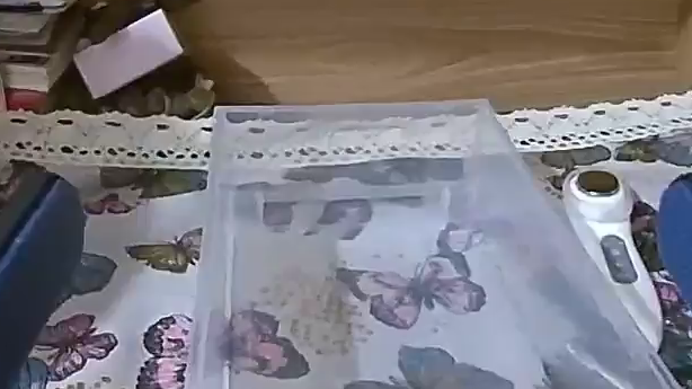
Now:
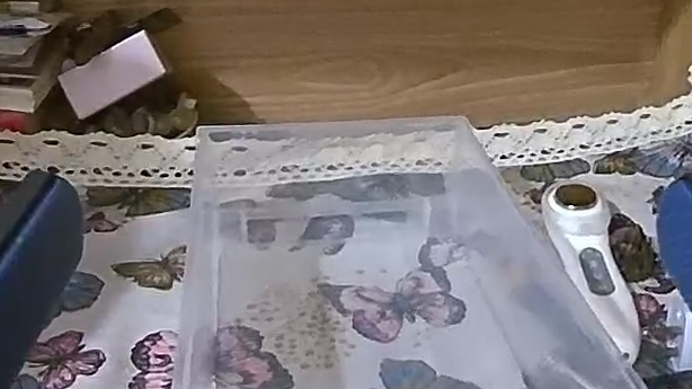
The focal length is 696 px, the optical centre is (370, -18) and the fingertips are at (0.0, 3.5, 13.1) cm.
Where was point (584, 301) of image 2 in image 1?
[608, 288]
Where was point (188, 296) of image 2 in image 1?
[203, 279]
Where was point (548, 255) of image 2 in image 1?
[569, 242]
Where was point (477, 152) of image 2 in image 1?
[499, 136]
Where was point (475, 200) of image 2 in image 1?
[495, 185]
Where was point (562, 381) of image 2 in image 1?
[583, 372]
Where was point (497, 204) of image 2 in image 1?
[519, 189]
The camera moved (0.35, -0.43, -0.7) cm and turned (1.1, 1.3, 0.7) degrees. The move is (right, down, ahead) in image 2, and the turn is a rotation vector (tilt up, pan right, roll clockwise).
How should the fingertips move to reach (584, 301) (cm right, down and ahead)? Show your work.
Same point in image 1: (608, 288)
Lens distortion: too large to triangulate
Depth by eye ~ 24.9 cm
Right of the camera ~ 8.6 cm
Down from the camera ~ 12.8 cm
Offset = (right, down, depth) - fingertips = (8.6, 12.8, 24.9) - (0.0, 3.5, 13.1) = (8.6, 9.3, 11.8) cm
Is that point where the fingertips would close? no
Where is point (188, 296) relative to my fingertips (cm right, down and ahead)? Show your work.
Same point in image 1: (203, 279)
Lens distortion: too large to triangulate
Depth by eye ~ 25.4 cm
Right of the camera ~ -7.4 cm
Down from the camera ~ 12.7 cm
Offset = (right, down, depth) - fingertips = (-7.4, 12.7, 25.4) - (0.0, 3.5, 13.1) = (-7.4, 9.2, 12.3) cm
Is that point where the fingertips would close? no
